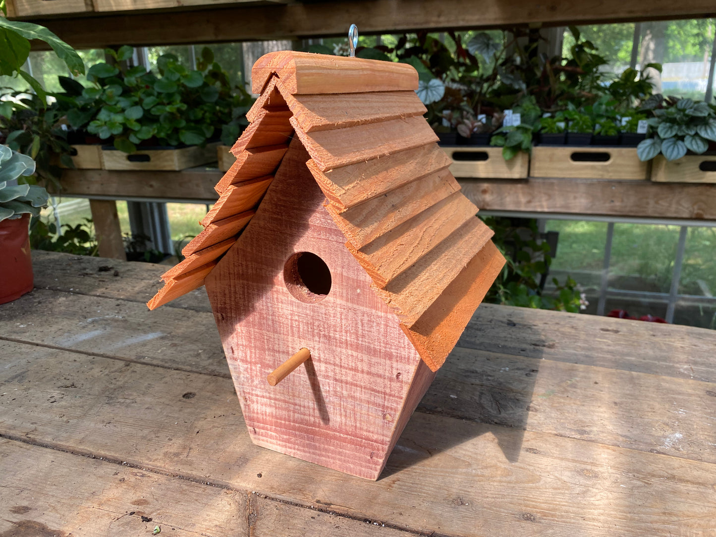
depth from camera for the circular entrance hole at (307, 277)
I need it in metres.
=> Roughly 0.524 metres from the viewpoint.
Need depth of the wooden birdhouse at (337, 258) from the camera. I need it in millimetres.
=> I'd say 405 millimetres.
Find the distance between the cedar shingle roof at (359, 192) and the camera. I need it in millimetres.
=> Around 373 millimetres.
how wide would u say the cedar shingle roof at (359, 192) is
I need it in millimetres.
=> It's about 187 millimetres across.
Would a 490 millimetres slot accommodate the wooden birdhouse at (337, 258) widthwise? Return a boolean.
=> true
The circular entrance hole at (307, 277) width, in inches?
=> It's about 1.3 inches across.
